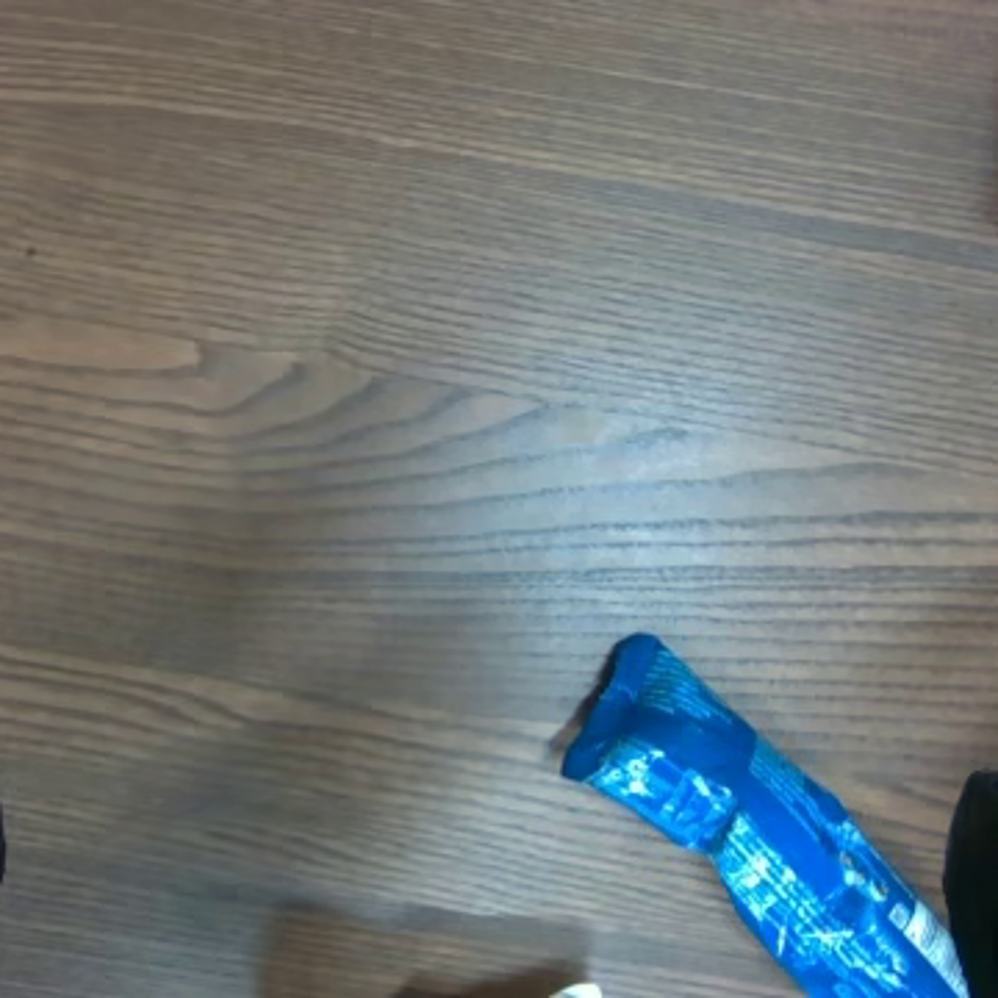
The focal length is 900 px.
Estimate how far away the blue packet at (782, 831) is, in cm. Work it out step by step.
True span ≈ 4.9 cm
Opposite edges: (730, 890), (823, 787)
Span in the image = √((823 - 730)² + (890 - 787)²) = 139 px
Distance from the camera = focal length × true span / span in the image = 900 × 4.9 / 139 = 31.7 cm
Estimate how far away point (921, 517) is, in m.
0.350
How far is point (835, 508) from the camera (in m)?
0.349
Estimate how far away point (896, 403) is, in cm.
35.2
